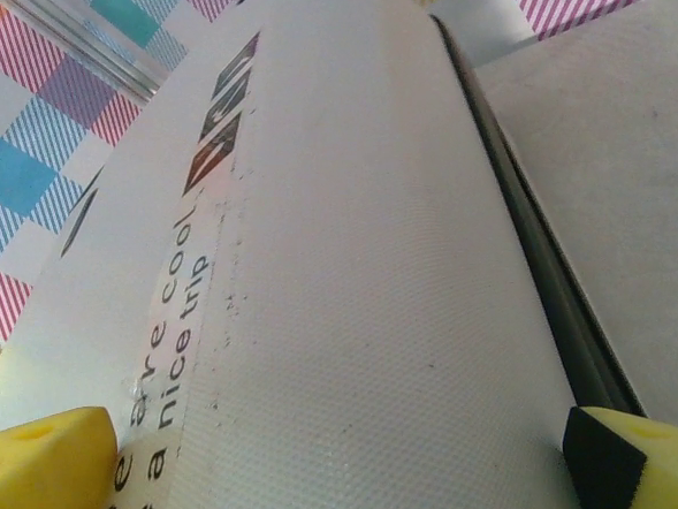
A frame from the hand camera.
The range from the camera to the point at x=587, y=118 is 33.5 cm.
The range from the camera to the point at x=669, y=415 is 20.8 cm.
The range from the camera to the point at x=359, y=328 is 8.7 cm.
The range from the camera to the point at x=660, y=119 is 29.2 cm.
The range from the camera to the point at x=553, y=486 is 8.5 cm.
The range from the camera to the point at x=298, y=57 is 16.0 cm.
